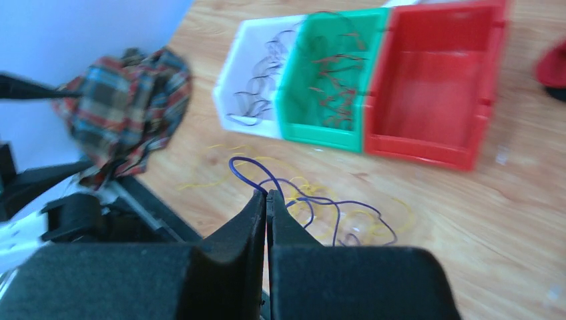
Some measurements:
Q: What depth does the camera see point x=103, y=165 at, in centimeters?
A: Roughly 60.8 cm.
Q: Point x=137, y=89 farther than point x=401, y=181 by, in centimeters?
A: Roughly 19.1 cm.
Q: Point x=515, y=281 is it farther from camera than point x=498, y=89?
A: No.
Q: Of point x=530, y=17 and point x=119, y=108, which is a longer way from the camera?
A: Point x=119, y=108.
